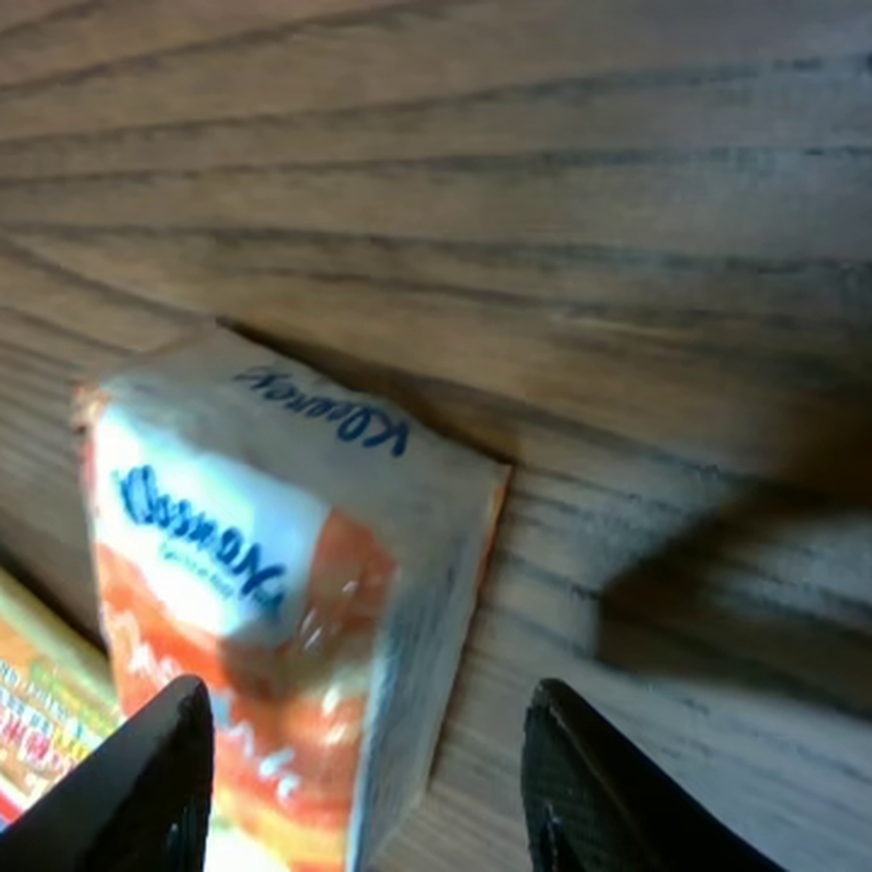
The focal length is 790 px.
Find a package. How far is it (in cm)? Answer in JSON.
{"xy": [291, 512], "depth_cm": 8.9}
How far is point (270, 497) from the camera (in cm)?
9.0
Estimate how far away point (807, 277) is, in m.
0.068
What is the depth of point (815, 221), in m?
0.066
